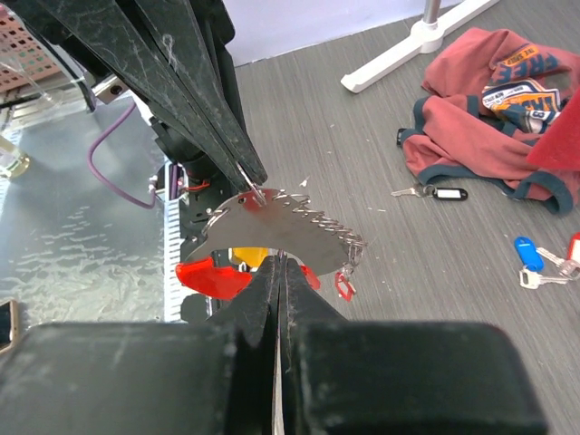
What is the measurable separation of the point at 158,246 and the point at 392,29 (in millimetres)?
597

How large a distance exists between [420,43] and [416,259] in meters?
0.399

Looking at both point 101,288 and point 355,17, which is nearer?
point 101,288

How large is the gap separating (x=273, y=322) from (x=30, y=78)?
92.9 cm

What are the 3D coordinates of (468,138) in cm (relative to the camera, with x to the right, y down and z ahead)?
(25.1, -11.4, 48.4)

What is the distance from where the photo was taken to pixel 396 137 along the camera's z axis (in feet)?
1.862

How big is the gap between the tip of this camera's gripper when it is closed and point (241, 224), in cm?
3.1

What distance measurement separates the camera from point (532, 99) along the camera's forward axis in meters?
0.485

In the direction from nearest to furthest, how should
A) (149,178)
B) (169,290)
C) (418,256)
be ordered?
(418,256) → (169,290) → (149,178)

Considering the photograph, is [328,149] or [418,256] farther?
[328,149]

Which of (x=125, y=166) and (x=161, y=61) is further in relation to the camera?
(x=125, y=166)

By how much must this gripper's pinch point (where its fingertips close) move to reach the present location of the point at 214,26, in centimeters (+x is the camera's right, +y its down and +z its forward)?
(-3.2, -11.3, 2.2)

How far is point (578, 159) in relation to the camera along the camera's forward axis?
1.170ft

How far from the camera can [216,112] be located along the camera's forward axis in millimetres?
142

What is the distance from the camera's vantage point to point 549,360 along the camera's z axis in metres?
0.392

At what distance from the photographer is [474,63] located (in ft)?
1.675

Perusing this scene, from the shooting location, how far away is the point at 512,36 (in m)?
0.470

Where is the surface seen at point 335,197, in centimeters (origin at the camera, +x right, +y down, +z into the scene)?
(7.7, -3.7, 54.1)

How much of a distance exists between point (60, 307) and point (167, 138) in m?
0.320

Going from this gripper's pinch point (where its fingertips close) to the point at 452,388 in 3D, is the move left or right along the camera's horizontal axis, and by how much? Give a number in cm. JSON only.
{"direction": "right", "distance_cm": 1.7}

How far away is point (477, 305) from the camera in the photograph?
0.432m

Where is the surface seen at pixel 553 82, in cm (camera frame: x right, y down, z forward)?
(37.3, -19.3, 48.9)

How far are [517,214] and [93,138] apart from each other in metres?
0.757

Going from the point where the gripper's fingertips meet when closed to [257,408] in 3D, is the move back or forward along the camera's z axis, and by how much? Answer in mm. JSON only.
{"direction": "back", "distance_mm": 86}

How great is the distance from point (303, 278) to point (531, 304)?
1.405 ft

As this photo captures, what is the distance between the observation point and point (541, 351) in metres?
0.397

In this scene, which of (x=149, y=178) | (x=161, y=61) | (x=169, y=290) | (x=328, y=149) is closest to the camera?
(x=161, y=61)
